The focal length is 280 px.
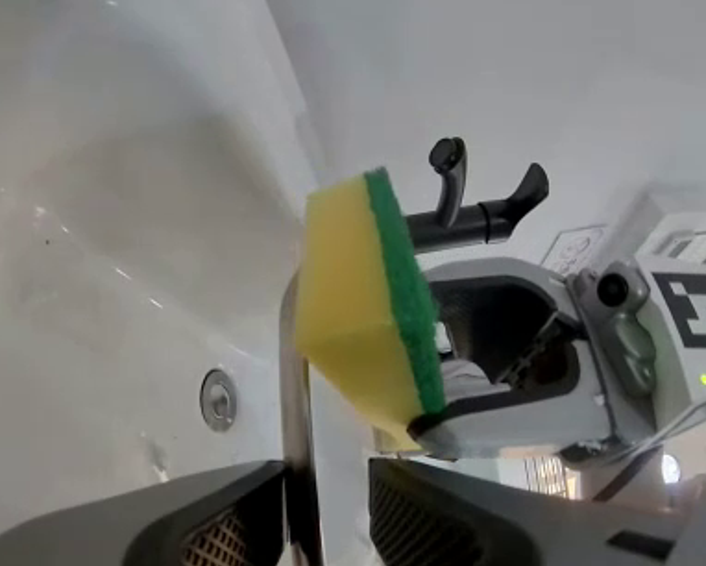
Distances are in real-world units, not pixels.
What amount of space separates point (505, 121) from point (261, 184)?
28.4cm

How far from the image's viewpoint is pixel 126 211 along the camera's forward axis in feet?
0.348

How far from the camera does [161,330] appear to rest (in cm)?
14.4

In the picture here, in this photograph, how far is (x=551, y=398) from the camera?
110mm

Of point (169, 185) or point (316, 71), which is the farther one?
point (316, 71)

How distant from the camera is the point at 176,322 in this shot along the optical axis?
158mm

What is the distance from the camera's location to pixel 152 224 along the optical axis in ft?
0.394

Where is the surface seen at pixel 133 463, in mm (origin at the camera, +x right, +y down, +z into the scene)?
(-112, 90, 100)

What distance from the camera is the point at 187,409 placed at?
15.2 cm

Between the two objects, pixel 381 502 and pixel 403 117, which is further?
pixel 403 117

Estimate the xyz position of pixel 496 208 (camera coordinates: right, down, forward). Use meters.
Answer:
(0.120, -0.064, 0.225)

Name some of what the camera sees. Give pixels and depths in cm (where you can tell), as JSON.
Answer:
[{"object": "faucet", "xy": [485, 206], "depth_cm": 22.9}, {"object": "sponge", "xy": [372, 309]}, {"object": "round overflow fitting", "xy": [219, 398], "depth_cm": 18.9}]

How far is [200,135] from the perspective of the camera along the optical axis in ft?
0.384

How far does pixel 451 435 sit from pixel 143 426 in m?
0.155

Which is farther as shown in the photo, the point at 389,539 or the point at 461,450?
the point at 461,450

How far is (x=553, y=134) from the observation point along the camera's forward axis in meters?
0.296

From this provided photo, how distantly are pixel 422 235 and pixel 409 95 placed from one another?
5.58 inches
